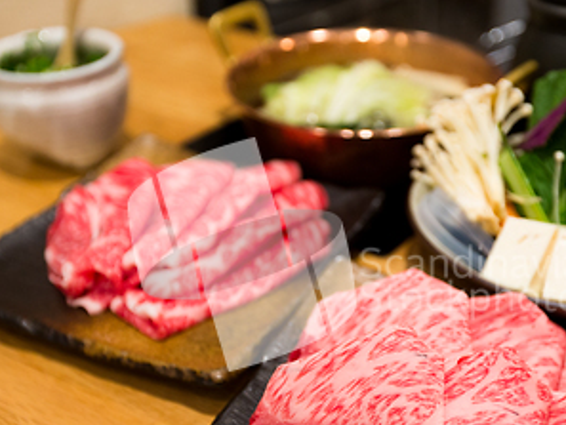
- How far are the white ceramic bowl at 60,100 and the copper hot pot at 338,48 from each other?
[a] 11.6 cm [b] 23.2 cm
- [b]
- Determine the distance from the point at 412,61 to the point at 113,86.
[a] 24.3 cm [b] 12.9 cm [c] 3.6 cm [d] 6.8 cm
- [a]
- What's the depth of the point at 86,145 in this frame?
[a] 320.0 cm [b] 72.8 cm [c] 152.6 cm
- [b]
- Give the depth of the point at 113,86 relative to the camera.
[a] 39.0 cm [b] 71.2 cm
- [b]
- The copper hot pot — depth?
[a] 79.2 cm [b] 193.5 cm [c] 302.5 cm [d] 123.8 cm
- [a]
